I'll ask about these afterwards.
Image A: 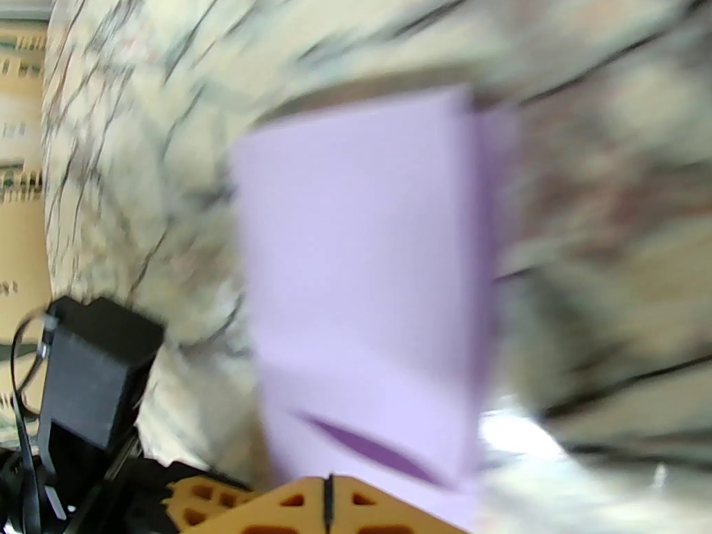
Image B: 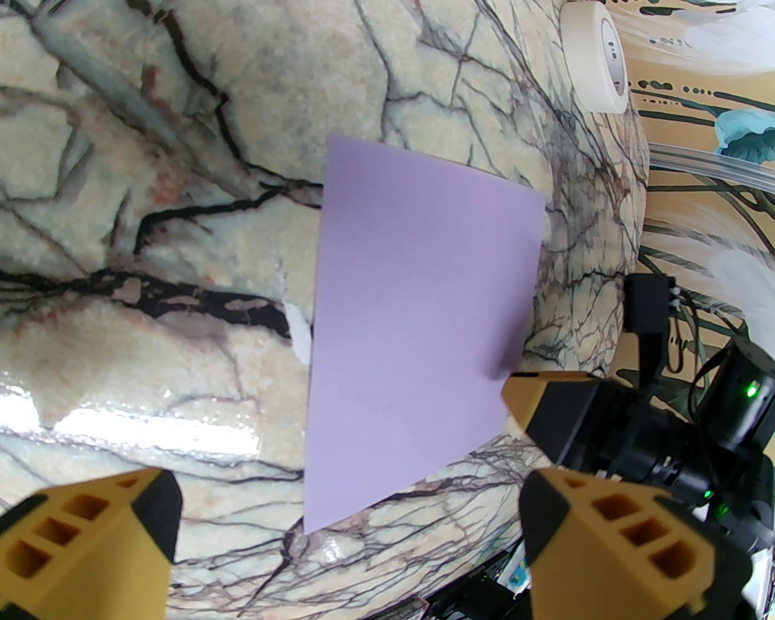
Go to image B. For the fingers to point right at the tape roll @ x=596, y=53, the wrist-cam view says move up.
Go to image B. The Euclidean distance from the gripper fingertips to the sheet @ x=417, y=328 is 12.2cm.
